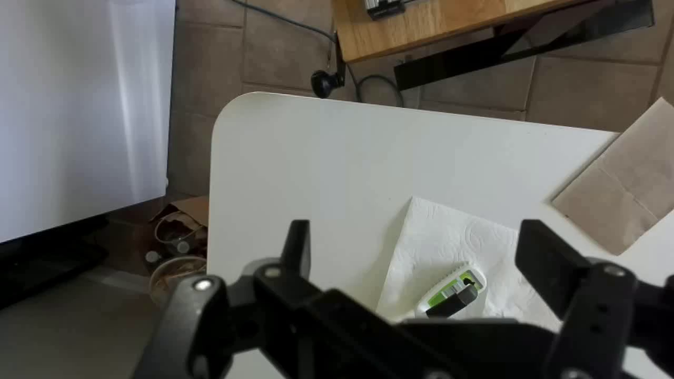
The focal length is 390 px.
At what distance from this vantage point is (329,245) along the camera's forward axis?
0.563 metres

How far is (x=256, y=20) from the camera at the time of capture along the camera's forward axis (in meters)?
1.289

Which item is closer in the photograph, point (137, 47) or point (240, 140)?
point (240, 140)

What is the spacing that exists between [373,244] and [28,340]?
122.2 cm

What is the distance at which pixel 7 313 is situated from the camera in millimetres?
1258

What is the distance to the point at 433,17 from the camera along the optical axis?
44.8 centimetres

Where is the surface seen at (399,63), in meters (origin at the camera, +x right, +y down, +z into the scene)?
(0.185, -0.393, 1.191)

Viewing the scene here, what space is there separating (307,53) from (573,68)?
792mm

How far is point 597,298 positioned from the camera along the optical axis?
9.5cm

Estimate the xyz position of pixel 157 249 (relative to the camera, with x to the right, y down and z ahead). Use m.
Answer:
(-0.484, 0.155, 1.028)

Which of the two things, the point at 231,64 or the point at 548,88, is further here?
the point at 231,64

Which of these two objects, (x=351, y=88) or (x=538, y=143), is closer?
(x=538, y=143)

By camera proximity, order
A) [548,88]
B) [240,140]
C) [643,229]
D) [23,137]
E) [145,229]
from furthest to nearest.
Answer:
[548,88]
[145,229]
[23,137]
[240,140]
[643,229]

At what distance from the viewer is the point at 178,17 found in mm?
1352

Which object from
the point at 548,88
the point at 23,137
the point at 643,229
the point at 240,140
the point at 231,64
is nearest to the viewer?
the point at 643,229

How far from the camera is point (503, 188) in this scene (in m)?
0.488

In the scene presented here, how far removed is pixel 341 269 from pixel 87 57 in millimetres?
913

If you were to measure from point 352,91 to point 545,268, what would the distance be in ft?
3.828

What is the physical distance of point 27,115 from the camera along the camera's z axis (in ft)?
2.889

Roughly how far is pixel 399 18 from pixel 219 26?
105.8 centimetres

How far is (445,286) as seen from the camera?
19.61 inches

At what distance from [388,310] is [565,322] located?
484 millimetres

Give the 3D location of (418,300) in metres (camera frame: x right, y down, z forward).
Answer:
(0.110, 0.153, 0.539)
